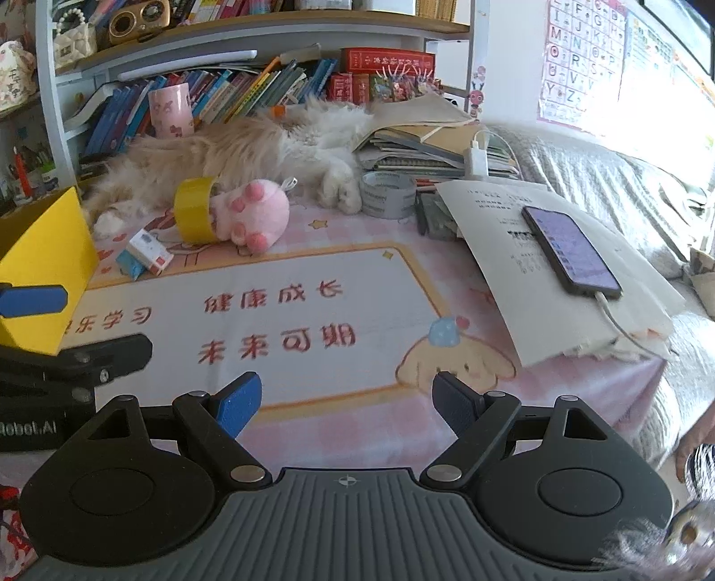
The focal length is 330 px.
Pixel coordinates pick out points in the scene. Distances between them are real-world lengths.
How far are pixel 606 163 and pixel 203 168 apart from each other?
3.977ft

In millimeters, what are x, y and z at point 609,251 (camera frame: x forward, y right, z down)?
(299, 310, -53)

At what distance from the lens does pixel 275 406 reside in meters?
0.225

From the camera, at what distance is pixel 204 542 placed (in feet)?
0.122

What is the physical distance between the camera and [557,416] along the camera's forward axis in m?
0.070

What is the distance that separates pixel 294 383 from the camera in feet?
0.789

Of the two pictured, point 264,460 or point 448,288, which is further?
point 448,288

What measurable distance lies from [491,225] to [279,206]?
237mm

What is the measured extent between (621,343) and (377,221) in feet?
1.104

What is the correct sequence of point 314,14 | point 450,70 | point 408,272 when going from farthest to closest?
point 450,70 → point 314,14 → point 408,272

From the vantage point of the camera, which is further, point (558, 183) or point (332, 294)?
point (558, 183)

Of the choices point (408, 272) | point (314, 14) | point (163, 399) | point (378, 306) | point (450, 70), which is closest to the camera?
point (163, 399)

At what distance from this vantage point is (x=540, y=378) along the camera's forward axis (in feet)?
0.790

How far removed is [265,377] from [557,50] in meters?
1.301

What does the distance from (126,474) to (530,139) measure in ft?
3.466

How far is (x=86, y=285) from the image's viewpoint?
323 millimetres

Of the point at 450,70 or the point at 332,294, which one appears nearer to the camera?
the point at 332,294

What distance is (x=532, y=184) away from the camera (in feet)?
1.484

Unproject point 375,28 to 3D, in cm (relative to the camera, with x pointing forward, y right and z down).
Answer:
(54.1, 6.5, -57.4)

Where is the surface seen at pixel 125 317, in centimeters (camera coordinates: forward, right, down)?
(28.7, -22.4, 2.0)

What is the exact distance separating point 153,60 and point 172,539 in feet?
2.947

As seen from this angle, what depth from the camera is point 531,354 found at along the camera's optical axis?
0.767 ft

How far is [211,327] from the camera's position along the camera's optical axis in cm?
28.2
